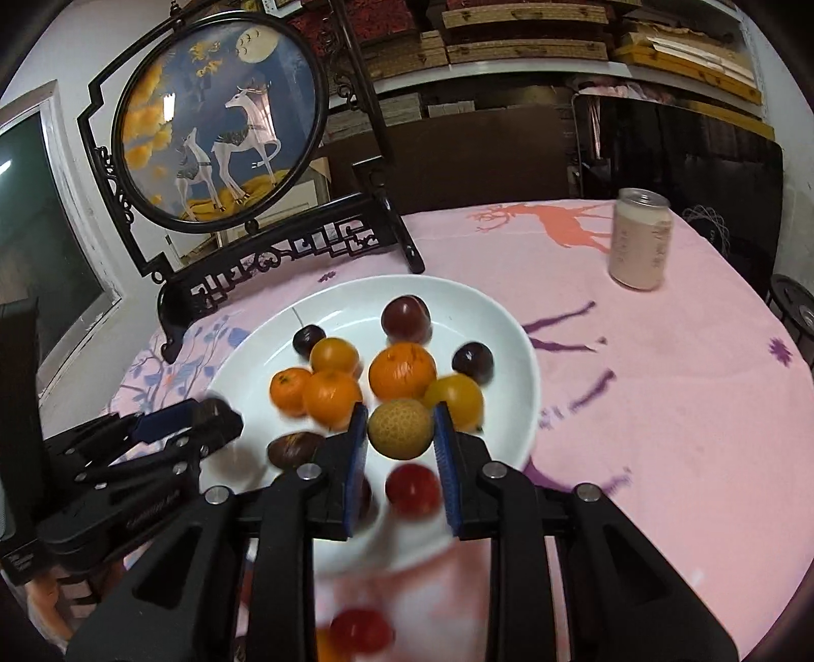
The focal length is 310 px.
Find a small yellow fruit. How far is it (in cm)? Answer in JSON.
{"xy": [400, 425], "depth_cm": 10.5}
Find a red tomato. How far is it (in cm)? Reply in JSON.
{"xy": [412, 489], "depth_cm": 13.9}
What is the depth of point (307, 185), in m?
1.043
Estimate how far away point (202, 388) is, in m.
0.296
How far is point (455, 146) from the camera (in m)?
0.887
